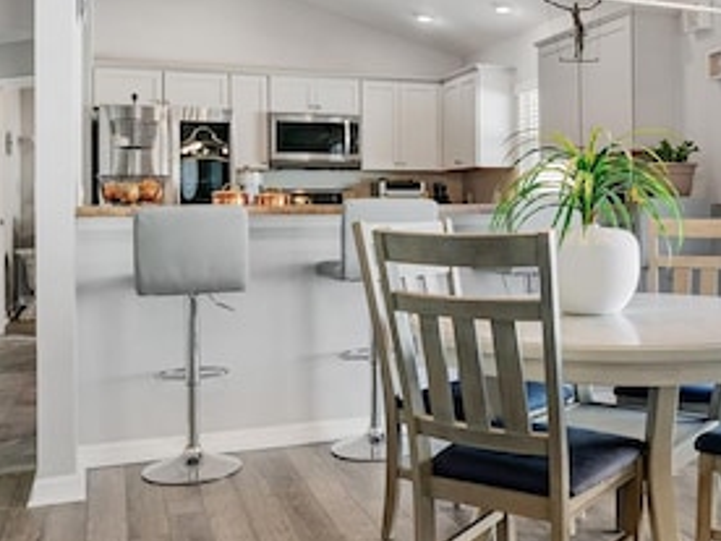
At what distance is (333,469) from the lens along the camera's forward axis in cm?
367

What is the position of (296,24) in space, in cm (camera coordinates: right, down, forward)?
(-51, -203, 734)

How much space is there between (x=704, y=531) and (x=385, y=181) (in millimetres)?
5520

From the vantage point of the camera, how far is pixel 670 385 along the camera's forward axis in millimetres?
1922

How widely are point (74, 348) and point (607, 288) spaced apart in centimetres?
201

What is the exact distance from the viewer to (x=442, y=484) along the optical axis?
2070 millimetres

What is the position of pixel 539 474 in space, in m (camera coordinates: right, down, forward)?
(0.39, 0.44, 1.94)

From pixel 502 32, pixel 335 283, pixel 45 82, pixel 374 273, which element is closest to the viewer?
pixel 374 273

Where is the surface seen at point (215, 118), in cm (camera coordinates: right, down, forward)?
(-110, -118, 701)

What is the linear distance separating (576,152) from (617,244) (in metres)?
0.27

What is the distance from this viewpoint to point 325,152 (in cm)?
719

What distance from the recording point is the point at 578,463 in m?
2.02

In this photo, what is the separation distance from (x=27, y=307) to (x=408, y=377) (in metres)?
7.01

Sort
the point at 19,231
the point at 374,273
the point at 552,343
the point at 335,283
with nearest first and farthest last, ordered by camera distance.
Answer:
the point at 552,343
the point at 374,273
the point at 335,283
the point at 19,231

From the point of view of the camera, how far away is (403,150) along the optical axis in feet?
24.4

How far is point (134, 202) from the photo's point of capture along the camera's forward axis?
397 cm

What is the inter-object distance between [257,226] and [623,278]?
1997 mm

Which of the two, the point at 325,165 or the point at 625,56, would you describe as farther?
the point at 325,165

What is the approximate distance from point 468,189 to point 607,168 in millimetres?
5186

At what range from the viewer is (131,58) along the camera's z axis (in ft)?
23.0

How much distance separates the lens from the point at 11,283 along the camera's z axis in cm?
819

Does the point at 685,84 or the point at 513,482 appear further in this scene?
the point at 685,84
